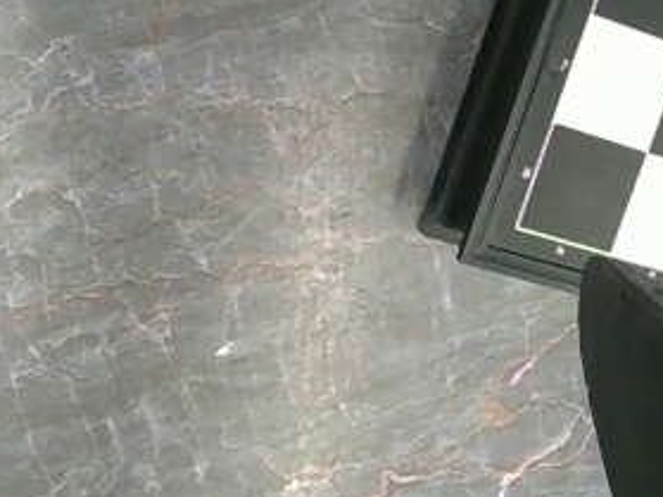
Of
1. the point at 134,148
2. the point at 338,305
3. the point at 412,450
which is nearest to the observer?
the point at 134,148

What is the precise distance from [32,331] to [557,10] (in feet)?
0.64

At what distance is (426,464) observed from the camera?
1.274 ft

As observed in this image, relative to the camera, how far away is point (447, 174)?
1.160 feet

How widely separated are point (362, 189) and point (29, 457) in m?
0.14

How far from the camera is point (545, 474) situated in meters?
0.40

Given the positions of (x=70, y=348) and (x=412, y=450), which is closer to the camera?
(x=70, y=348)

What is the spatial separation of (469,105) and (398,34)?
3.5 centimetres

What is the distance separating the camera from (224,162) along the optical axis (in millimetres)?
337

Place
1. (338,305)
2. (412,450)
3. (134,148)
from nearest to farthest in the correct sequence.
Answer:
(134,148)
(338,305)
(412,450)

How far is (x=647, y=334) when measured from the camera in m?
0.12

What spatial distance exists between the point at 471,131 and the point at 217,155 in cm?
8.7

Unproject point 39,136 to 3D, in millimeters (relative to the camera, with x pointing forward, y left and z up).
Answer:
(319, 92, 35)

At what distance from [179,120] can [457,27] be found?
0.10 m

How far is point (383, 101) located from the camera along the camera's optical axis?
34.6cm

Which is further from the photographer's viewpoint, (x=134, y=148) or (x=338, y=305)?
(x=338, y=305)

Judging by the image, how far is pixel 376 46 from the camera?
34.0 cm

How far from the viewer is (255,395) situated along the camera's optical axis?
1.191 ft

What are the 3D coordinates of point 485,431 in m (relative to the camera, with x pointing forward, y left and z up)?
(0.391, -0.057, -0.067)

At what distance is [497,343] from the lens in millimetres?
382

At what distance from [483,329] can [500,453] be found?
0.05 meters

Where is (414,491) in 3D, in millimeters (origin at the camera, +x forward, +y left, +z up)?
(390, -30, -88)

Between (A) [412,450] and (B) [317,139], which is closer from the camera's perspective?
(B) [317,139]
